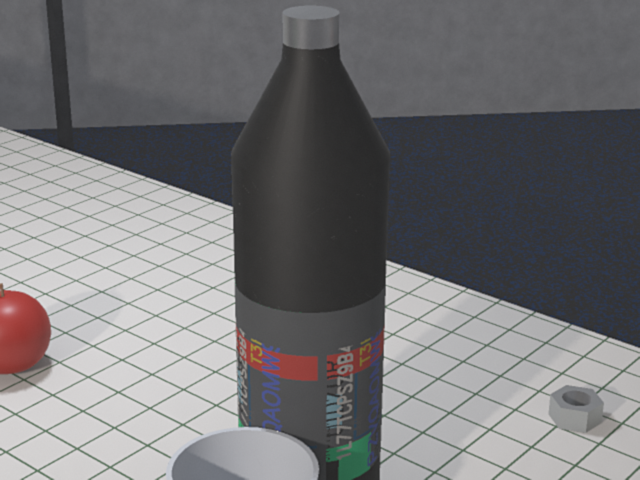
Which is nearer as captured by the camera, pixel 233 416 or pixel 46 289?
pixel 233 416

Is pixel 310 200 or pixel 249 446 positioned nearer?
pixel 310 200

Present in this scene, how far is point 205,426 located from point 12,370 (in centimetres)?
15.6

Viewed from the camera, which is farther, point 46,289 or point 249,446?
point 46,289

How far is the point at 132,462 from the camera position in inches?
31.88

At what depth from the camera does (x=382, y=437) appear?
0.838 meters

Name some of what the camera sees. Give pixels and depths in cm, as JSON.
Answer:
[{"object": "bottle", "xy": [312, 255], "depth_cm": 65.7}]

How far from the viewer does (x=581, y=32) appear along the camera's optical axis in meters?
4.322

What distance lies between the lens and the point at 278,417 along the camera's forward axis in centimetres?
70.4

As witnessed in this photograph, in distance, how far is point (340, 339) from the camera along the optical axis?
0.682 metres

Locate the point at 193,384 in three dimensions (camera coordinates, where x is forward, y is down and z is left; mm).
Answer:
(901, 106, 93)

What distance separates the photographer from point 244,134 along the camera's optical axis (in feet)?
2.186

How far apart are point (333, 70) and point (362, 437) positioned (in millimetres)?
219

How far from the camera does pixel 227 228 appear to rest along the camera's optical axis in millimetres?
1160

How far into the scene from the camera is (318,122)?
0.642m

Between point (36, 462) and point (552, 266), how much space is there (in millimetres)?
2566

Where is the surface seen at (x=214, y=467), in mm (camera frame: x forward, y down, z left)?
(706, 131, 61)
